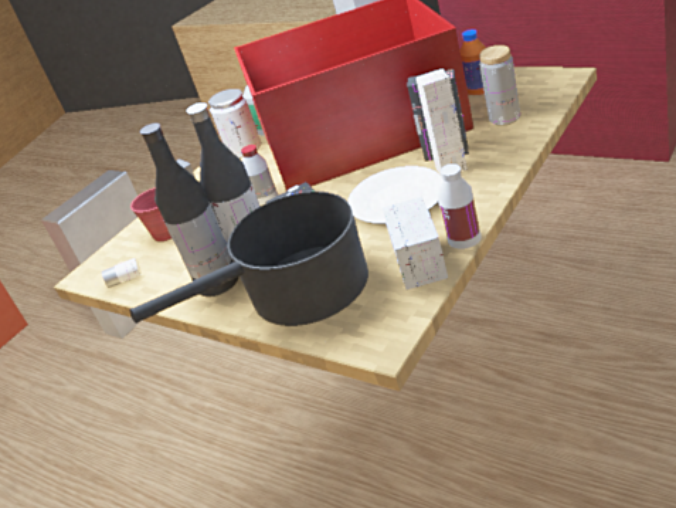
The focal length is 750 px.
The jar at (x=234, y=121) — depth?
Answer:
1.60 metres
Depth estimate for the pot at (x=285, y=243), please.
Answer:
1.28 metres
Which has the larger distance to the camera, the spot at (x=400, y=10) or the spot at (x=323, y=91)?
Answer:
The spot at (x=400, y=10)
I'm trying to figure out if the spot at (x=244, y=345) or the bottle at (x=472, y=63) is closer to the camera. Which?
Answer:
The spot at (x=244, y=345)
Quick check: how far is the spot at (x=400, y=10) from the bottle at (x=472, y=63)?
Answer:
0.21 metres
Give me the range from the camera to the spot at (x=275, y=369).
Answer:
2.47 metres
